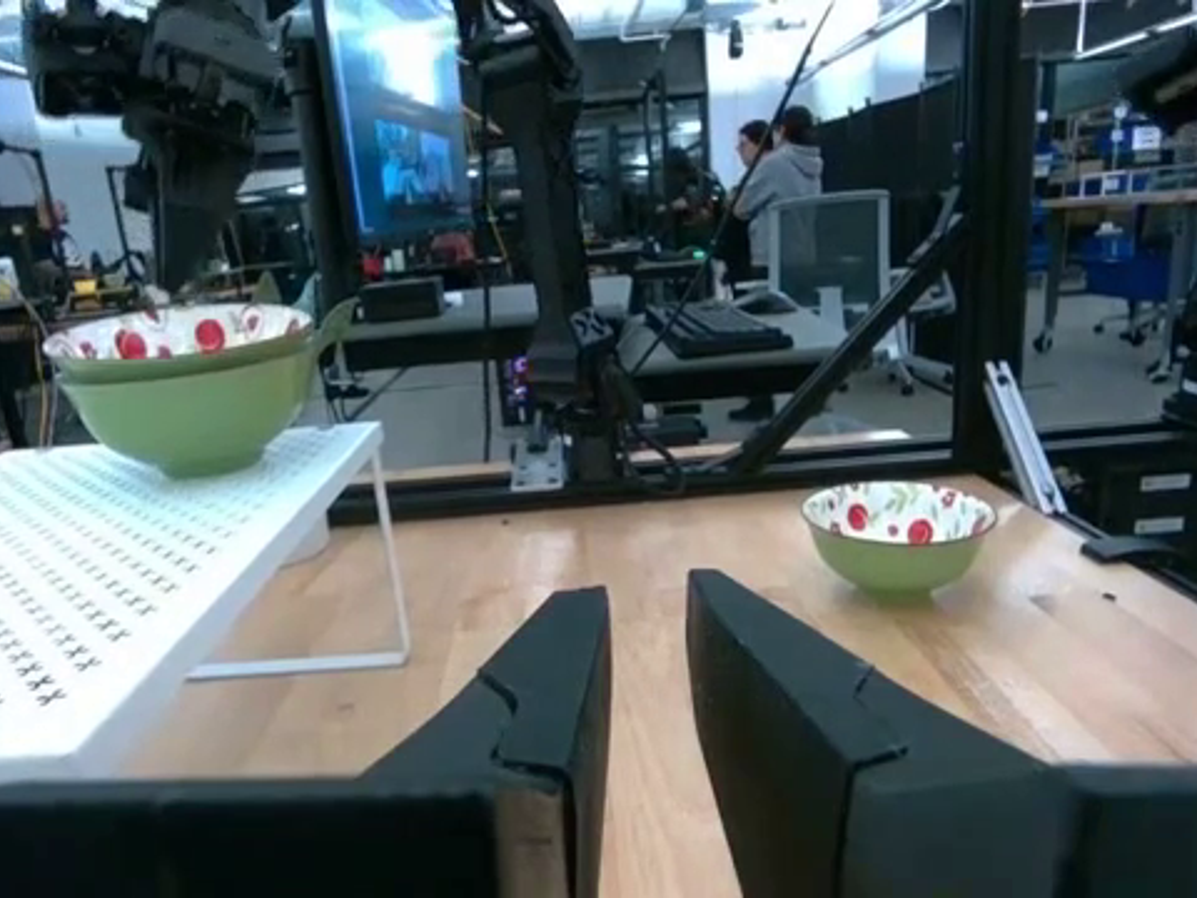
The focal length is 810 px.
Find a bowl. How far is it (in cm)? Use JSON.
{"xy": [906, 512], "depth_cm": 56.6}
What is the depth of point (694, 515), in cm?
70.9
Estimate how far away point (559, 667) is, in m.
0.076
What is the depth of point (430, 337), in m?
1.158
